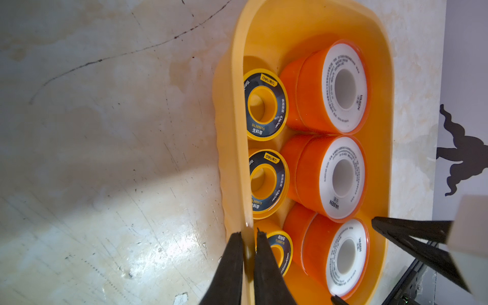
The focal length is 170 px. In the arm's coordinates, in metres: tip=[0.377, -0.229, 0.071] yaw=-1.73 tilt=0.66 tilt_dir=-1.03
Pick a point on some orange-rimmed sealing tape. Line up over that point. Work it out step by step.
Orange-rimmed sealing tape: at (336, 245)
Where the gripper would land: (212, 207)
Gap right in the picture ≈ 0.099 m
Gap up in the picture ≈ -0.036 m
Picture right, in the arm's axes = (cos(yaw), sin(yaw)) = (cos(-1.73), sin(-1.73)) = (-0.159, -0.987)
Picture up, in the arm's axes = (-sin(yaw), cos(yaw)) = (0.987, -0.159)
Move = gap right × picture right + gap up × picture up = 0.099 × (-0.159, -0.987) + (-0.036) × (0.987, -0.159) = (-0.051, -0.092) m
Target = tip + move = (0.377, -0.229) + (-0.051, -0.092) = (0.326, -0.321) m
Distance to move = √((-0.051)² + (-0.092)²) = 0.105 m
Lined up to begin with (within 0.02 m)? 0.105 ≥ 0.02, so no
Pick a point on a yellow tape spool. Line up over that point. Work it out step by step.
Yellow tape spool: at (265, 91)
Where the gripper would land: (212, 207)
Gap right in the picture ≈ 0.039 m
Gap up in the picture ≈ 0.089 m
Picture right, in the arm's axes = (cos(yaw), sin(yaw)) = (cos(-1.73), sin(-1.73)) = (-0.159, -0.987)
Picture up, in the arm's axes = (-sin(yaw), cos(yaw)) = (0.987, -0.159)
Move = gap right × picture right + gap up × picture up = 0.039 × (-0.159, -0.987) + 0.089 × (0.987, -0.159) = (0.082, -0.053) m
Target = tip + move = (0.377, -0.229) + (0.082, -0.053) = (0.459, -0.282) m
Distance to move = √(0.082² + (-0.053)²) = 0.098 m
Lined up to begin with (within 0.02 m)? 0.098 ≥ 0.02, so no
